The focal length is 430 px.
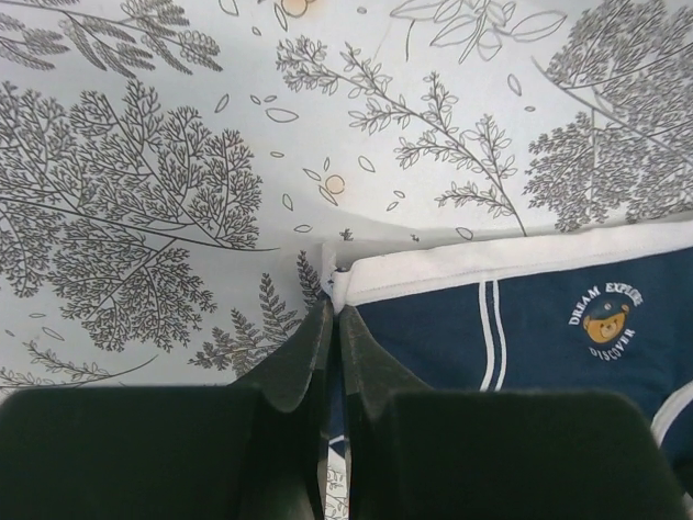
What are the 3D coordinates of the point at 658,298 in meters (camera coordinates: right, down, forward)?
(0.146, 0.018, 0.202)

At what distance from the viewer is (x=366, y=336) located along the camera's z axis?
111 mm

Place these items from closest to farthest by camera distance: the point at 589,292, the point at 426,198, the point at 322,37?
the point at 322,37
the point at 426,198
the point at 589,292

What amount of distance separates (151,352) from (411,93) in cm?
14.9

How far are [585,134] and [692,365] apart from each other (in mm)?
136

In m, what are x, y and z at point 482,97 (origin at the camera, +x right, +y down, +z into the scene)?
(0.051, -0.061, 0.161)

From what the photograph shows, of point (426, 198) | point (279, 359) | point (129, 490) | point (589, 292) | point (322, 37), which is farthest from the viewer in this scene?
point (589, 292)

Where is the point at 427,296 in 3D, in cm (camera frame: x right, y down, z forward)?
(3.4, 1.5, 18.2)

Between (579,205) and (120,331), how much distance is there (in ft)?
0.66

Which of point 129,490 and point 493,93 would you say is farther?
point 493,93

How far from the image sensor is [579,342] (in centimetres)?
20.2

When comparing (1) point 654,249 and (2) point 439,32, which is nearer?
(2) point 439,32

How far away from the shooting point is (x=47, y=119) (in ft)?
0.47

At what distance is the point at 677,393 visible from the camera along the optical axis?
21.6cm

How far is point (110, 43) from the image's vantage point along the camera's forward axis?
5.45 inches

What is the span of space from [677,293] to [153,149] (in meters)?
0.24

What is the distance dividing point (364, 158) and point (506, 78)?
2.37 inches

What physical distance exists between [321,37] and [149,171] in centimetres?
7.7

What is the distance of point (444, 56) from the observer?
6.06 inches

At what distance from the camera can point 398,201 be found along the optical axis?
0.17 meters

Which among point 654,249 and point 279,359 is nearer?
point 279,359

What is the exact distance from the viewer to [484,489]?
2.9 cm

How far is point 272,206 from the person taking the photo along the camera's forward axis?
0.544 ft
